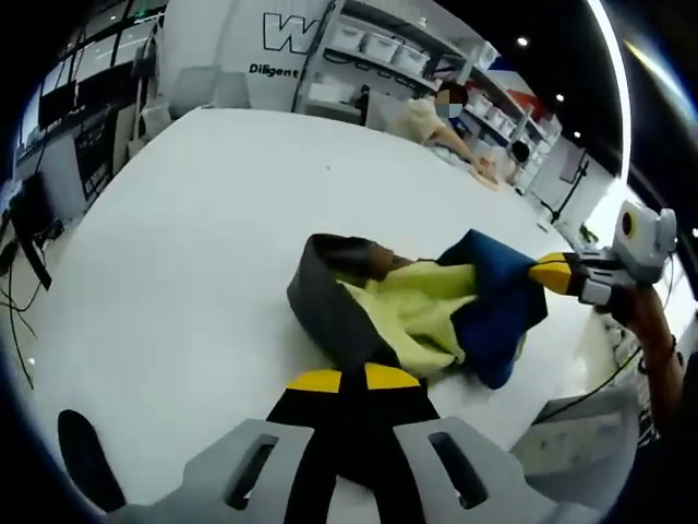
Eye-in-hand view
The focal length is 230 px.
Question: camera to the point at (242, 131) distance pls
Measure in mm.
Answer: approx. 528 millimetres

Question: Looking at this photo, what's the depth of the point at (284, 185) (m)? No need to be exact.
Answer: approx. 0.38 metres

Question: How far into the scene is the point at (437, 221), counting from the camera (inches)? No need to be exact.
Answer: approx. 19 inches

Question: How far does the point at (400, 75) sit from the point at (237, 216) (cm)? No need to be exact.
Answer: approx. 297 centimetres

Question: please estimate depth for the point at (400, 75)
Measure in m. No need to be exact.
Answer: approx. 2.12 metres

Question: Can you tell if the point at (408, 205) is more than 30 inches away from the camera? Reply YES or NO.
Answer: NO

